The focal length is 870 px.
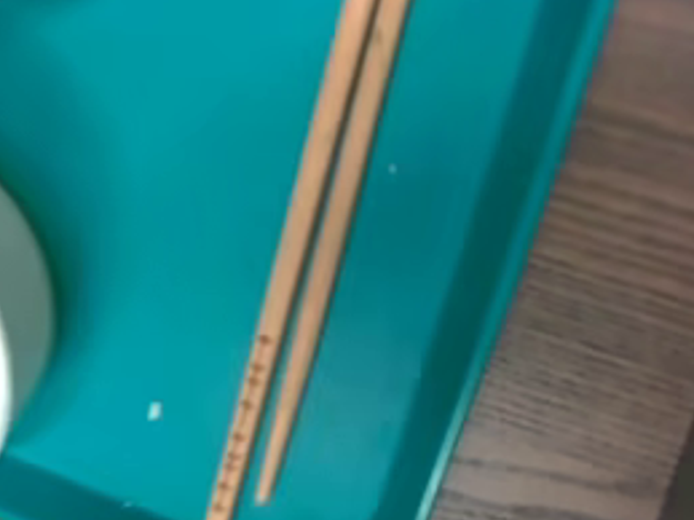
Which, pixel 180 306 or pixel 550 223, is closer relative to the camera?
pixel 550 223

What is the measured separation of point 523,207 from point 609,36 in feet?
0.139

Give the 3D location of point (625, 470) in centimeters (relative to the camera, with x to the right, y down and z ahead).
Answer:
(7.3, 5.6, 23.7)

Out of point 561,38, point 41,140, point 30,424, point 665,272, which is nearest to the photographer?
point 561,38

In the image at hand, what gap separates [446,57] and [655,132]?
51 millimetres

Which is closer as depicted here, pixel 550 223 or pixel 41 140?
pixel 550 223

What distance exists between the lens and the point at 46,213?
24.9 cm

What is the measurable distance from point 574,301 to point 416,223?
0.144ft

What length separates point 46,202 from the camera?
0.247 metres

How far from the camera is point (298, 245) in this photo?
233 mm

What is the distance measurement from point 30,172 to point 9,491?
111 mm

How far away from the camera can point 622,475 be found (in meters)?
0.238

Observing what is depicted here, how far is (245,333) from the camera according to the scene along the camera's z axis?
246 millimetres

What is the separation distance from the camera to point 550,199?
219 mm

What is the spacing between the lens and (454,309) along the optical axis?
22.8cm

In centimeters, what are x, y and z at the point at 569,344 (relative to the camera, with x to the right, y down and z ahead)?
(5.6, 2.2, 23.0)

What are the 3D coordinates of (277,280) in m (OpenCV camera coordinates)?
(-0.020, 0.006, 0.238)

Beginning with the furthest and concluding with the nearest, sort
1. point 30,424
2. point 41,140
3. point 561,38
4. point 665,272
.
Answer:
point 30,424
point 41,140
point 665,272
point 561,38

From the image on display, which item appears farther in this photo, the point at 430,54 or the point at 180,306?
the point at 180,306

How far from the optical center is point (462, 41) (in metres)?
0.211

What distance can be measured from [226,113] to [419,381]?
88 mm

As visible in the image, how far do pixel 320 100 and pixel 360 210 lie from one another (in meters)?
0.030

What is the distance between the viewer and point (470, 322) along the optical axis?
0.221 meters
